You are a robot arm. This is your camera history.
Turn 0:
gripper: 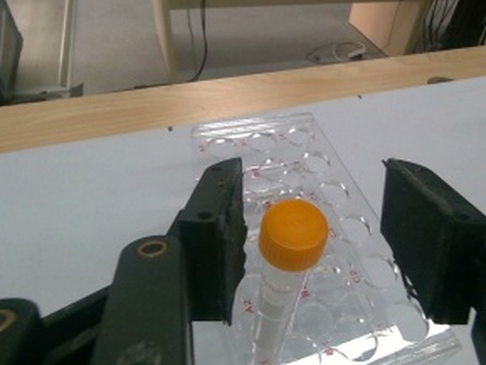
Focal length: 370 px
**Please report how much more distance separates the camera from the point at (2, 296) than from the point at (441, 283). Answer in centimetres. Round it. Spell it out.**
fifteen centimetres

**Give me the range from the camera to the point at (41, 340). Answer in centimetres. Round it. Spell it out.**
six centimetres

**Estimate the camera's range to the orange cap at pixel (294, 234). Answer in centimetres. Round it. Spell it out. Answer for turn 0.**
eleven centimetres

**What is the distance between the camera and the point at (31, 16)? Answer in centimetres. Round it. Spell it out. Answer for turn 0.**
two hundred seven centimetres

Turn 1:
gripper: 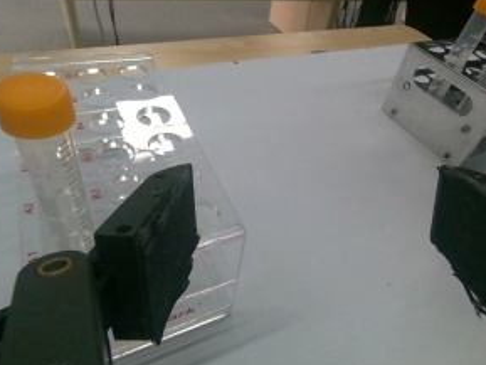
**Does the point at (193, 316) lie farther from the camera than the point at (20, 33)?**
no

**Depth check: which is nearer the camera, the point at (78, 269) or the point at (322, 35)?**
the point at (78, 269)

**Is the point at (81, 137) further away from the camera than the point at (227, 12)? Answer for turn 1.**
no

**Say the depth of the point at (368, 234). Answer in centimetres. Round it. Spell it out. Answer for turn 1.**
twenty-five centimetres

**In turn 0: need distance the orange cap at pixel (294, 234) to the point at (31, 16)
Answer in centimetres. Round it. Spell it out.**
two hundred forty-five centimetres

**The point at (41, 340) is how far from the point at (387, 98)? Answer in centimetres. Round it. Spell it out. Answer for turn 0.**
thirty-nine centimetres

